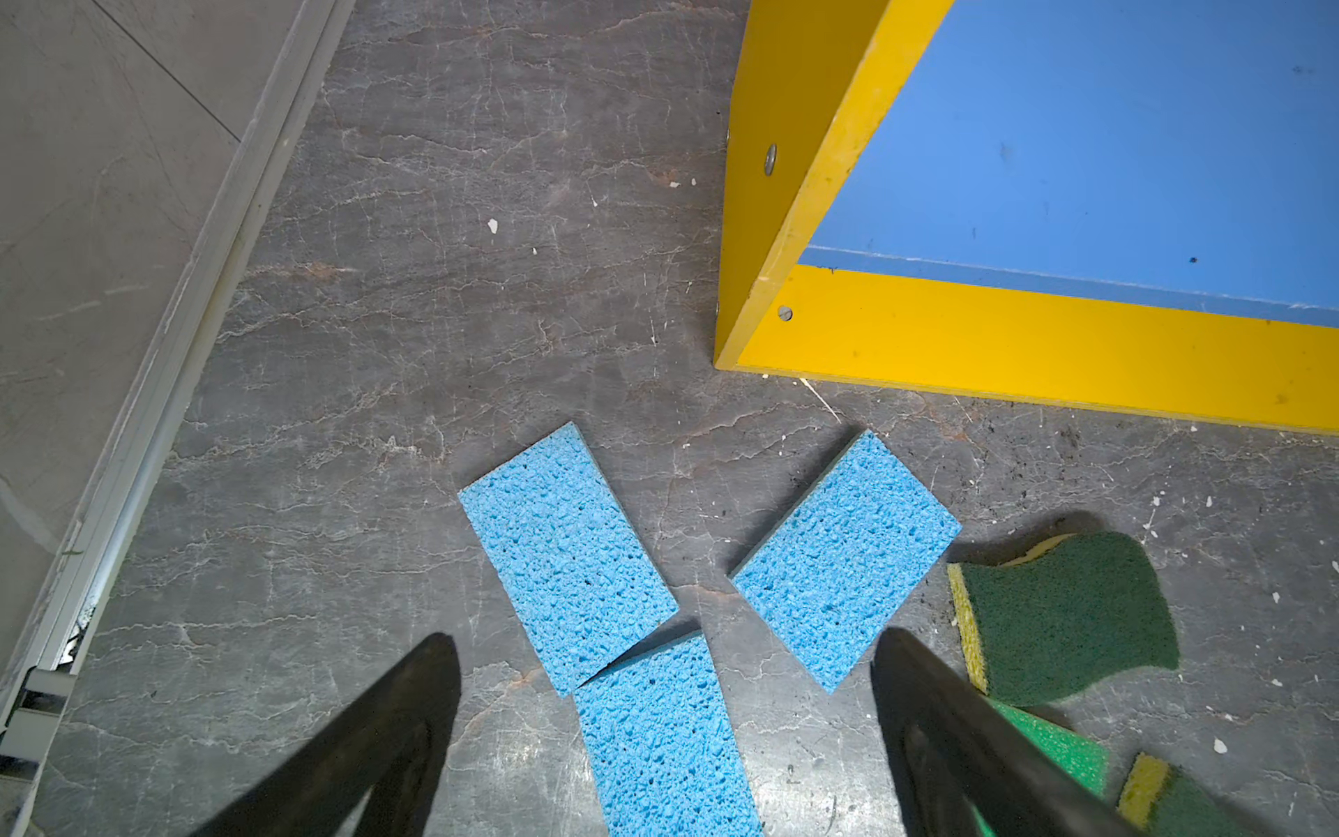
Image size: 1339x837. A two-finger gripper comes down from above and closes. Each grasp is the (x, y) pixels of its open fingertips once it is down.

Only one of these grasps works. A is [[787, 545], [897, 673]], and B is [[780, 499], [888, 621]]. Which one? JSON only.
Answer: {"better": "B", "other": "finger_hits_object"}

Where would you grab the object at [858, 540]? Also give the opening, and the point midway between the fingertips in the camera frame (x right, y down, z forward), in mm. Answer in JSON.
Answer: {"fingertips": [[782, 496], [886, 624]], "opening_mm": 89, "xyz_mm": [99, 88, 280]}

